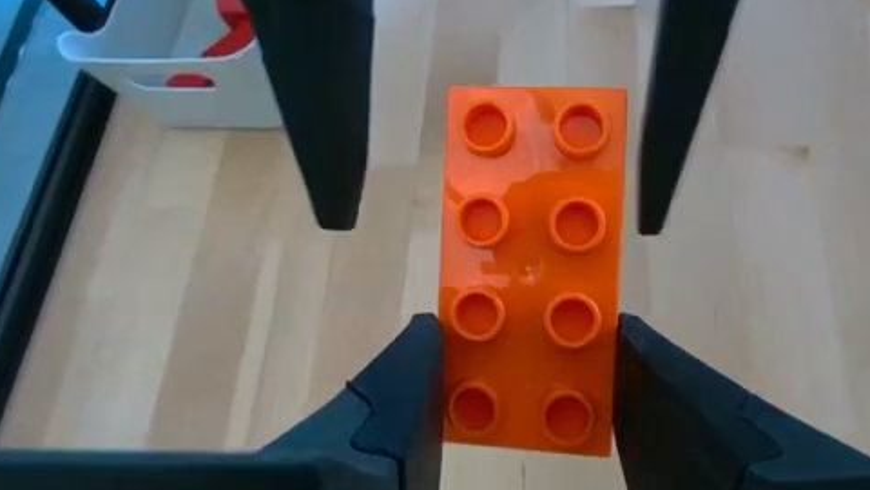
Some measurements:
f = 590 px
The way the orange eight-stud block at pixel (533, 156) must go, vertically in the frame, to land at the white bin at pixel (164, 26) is up.
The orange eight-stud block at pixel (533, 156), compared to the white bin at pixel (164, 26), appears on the right side in the image.
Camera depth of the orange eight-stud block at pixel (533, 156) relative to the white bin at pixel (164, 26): closer.
